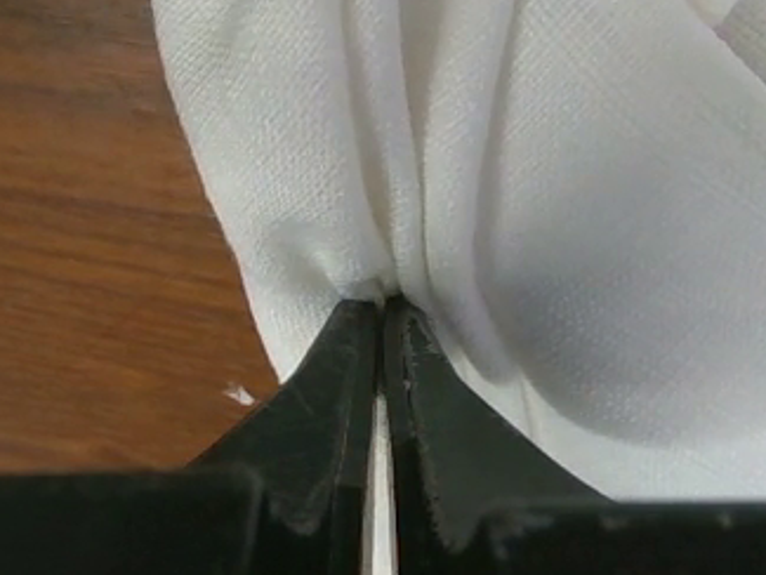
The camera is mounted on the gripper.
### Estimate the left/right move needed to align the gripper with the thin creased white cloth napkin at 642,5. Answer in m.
It comes to 0.032 metres to the right.

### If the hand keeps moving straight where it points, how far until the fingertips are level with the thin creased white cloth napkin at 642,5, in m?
Looks like 0.008 metres.

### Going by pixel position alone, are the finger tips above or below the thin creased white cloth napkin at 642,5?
In the picture, the finger tips are below the thin creased white cloth napkin at 642,5.

